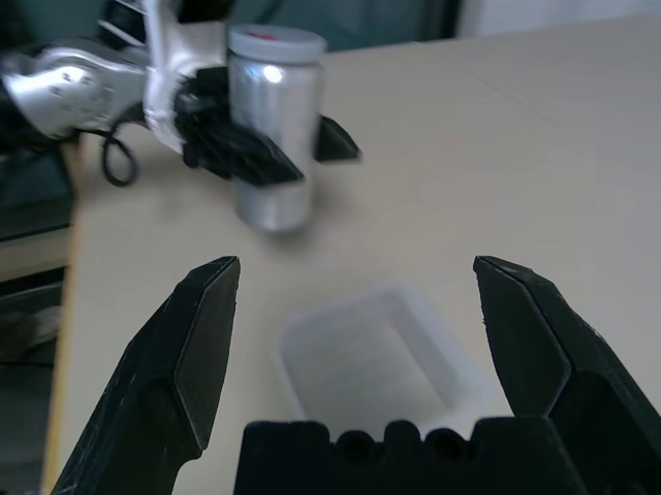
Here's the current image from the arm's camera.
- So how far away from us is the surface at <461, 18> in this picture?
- 67.0 inches
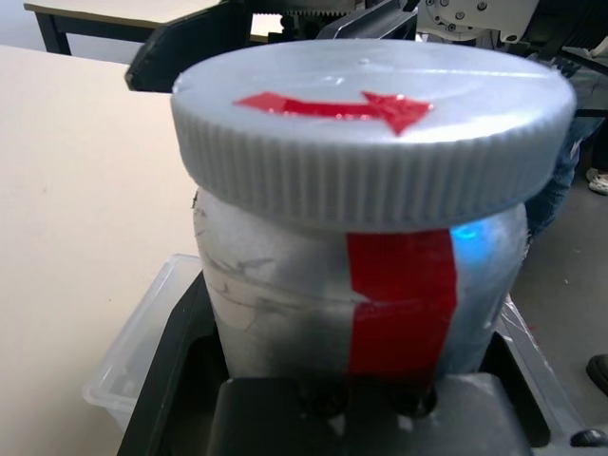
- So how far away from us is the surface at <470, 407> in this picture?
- 2.3 inches
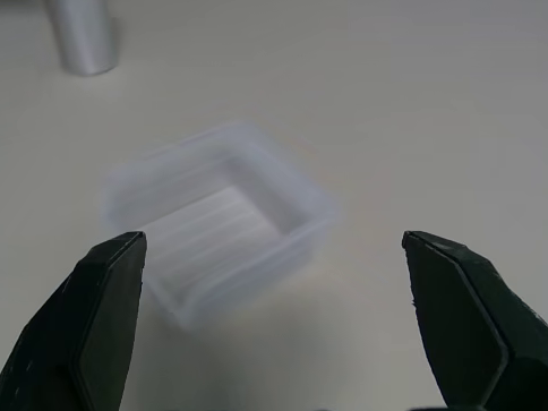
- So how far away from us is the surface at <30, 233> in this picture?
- 11.1 inches
